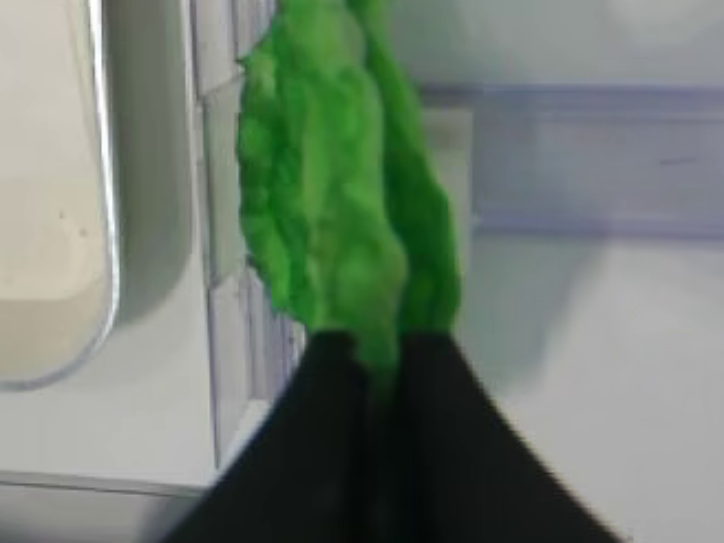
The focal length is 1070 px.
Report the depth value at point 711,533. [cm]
25.4
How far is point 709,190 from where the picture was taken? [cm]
22.4
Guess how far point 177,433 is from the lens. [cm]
26.7
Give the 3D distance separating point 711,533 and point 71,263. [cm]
16.0
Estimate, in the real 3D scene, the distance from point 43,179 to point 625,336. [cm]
13.6
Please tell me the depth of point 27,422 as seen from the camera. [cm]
27.3
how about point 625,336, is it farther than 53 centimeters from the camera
No.
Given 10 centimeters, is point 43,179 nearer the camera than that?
No.
